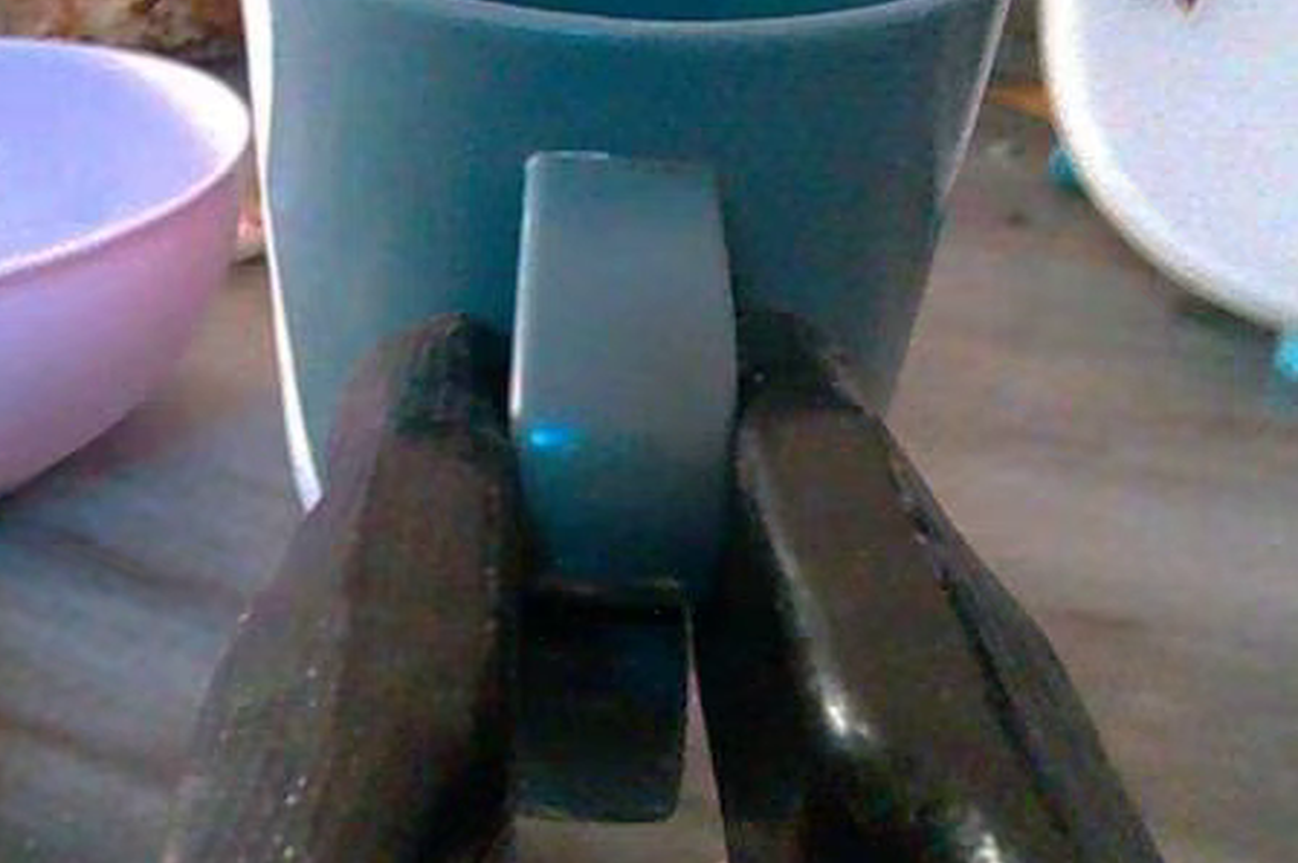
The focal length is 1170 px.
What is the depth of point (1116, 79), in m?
0.273
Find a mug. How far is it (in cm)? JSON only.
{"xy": [615, 79], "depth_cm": 8.8}
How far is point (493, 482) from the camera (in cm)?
6.9
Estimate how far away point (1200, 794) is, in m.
0.177
